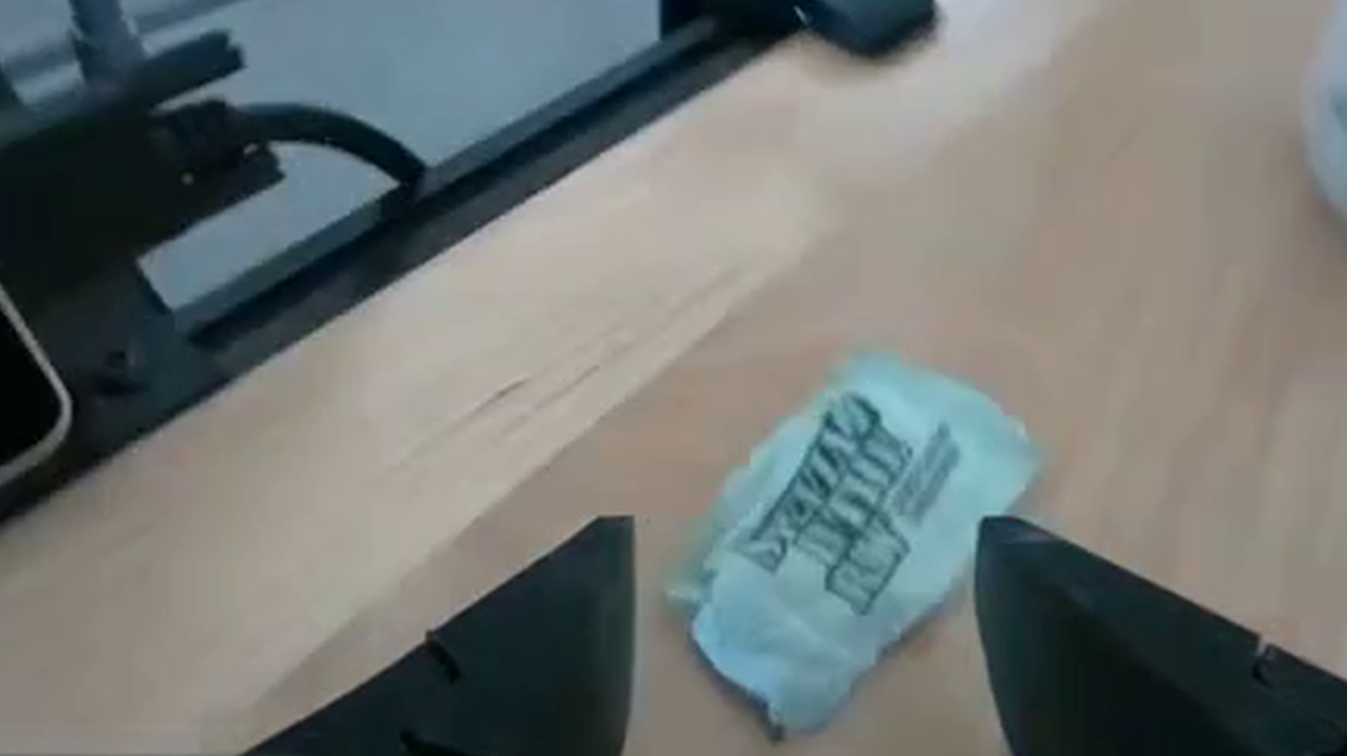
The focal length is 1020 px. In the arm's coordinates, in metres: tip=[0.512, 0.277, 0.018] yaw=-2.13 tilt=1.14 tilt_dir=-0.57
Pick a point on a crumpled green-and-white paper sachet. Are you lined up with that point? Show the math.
Crumpled green-and-white paper sachet: pixel (848, 535)
Spot straight below the gripper: (794, 622)
Gap right in the picture ~ 0.006 m
Gap up in the picture ~ 0.012 m
Picture right, in the arm's axes = (cos(yaw), sin(yaw)) = (cos(-2.13), sin(-2.13)) = (-0.531, -0.848)
Picture up, in the arm's axes = (-sin(yaw), cos(yaw)) = (0.848, -0.531)
Move = gap right * picture right + gap up * picture up = 0.006 * (-0.531, -0.848) + 0.012 * (0.848, -0.531) = (0.007, -0.011) m
New position = tip + move = (0.512, 0.277) + (0.007, -0.011) = (0.519, 0.266) m
Length of the move = sqrt(0.007**2 + (-0.011)**2) = 0.013 m
Lined up (within 0.02 m)? 0.013 < 0.02, so yes
